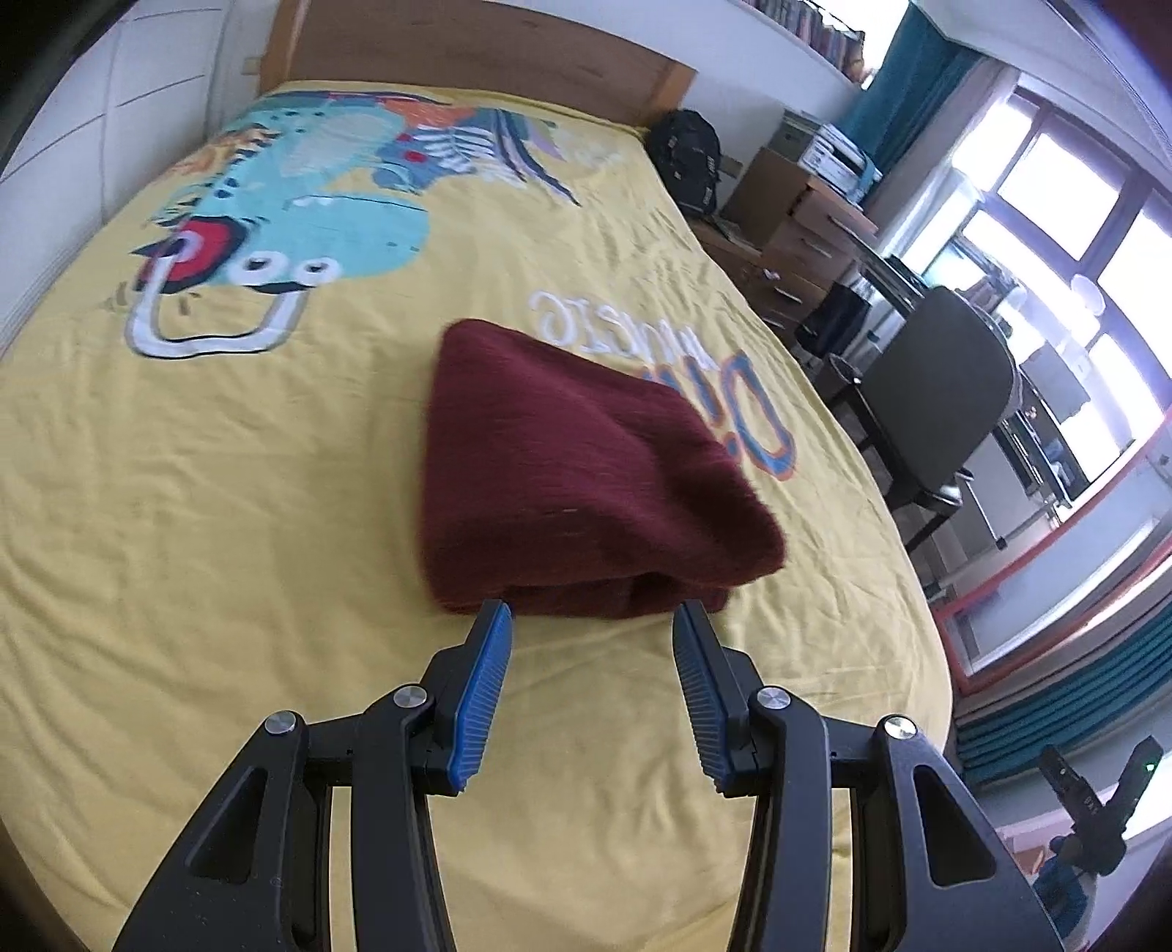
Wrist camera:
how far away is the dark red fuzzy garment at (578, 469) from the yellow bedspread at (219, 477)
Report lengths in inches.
My estimate is 10.9 inches.
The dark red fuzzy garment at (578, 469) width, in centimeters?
Around 22.5 centimeters, I'd say.
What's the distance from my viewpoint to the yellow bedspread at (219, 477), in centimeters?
It's roughly 25.6 centimeters from the lens.
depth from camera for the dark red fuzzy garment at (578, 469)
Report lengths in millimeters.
The dark red fuzzy garment at (578, 469) sits about 289 millimeters away.
